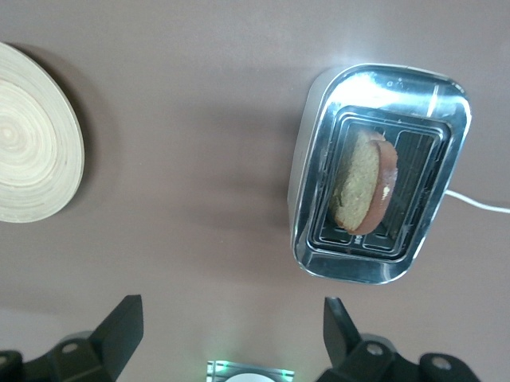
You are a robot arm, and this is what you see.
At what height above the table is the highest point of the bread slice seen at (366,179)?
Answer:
23.3 centimeters
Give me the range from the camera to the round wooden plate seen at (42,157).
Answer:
52.9 centimeters
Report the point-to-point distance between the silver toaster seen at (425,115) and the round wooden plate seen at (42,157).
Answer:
58.4 centimeters
